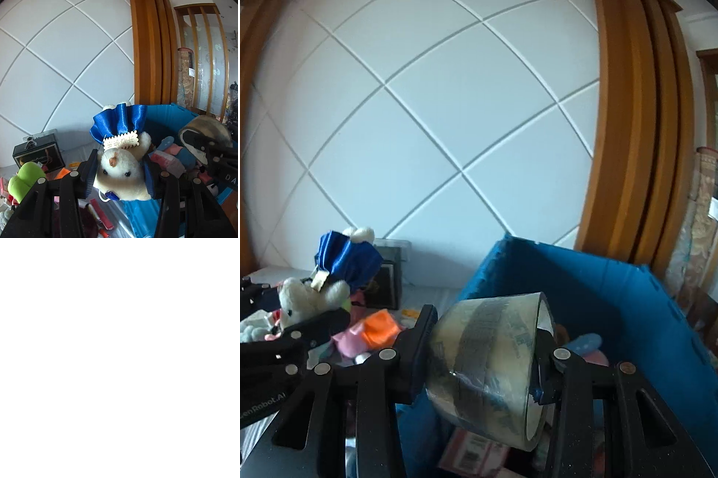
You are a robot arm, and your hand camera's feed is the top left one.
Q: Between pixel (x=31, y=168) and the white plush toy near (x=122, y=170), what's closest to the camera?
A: the white plush toy near (x=122, y=170)
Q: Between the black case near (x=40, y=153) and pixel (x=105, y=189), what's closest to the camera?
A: pixel (x=105, y=189)
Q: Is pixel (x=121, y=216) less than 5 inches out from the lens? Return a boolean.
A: false
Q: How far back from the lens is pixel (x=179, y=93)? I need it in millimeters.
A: ~1001 millimeters
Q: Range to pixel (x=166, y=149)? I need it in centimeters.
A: ~41 centimeters
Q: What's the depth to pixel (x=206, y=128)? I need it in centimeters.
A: ~11 centimeters
